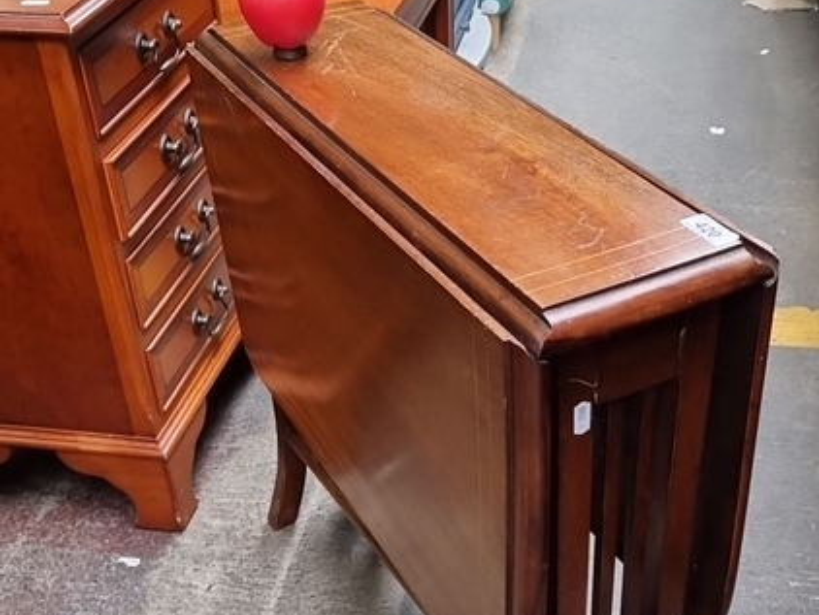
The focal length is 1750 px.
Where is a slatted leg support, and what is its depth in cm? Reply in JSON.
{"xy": [653, 557], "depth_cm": 161.1}
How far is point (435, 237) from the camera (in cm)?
146.6
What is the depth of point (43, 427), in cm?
217.5
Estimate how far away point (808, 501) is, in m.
2.256
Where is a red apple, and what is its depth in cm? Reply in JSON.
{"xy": [282, 4], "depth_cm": 170.1}
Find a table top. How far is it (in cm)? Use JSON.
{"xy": [495, 171], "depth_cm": 154.1}
